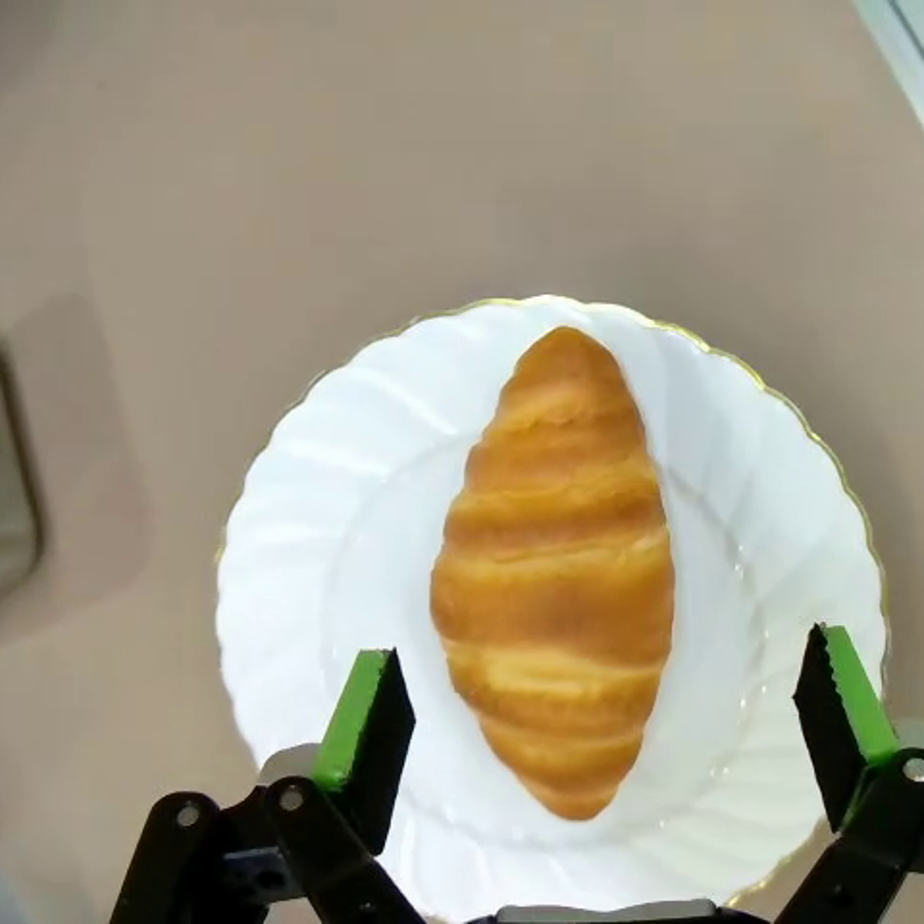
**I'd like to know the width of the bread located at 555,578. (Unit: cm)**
Just about 6 cm.

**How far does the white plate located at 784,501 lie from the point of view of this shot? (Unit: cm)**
The camera is 20 cm from the white plate located at 784,501.

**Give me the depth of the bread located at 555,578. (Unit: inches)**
The bread located at 555,578 sits about 7 in away.

